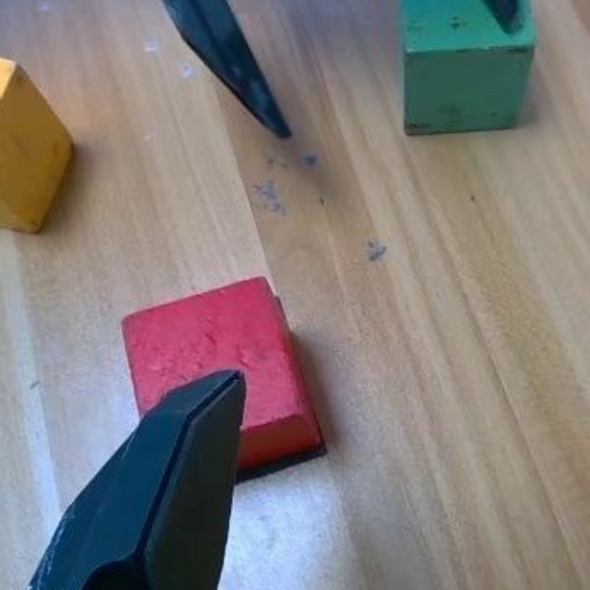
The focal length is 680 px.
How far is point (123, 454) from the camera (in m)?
0.092
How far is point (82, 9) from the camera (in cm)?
25.9
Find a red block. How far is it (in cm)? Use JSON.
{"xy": [228, 327], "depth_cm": 17.2}
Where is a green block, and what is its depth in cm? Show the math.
Position in the image: (467, 69)
Endpoints: (404, 47), (534, 42)
Size in pixels = √((534 - 404)² + (47 - 42)²) = 130 px
Physical size ≈ 3.9 cm
Depth = focal length × physical size / size in pixels = 680 × 3.9 / 130 = 20.4 cm
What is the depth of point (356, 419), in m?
0.203
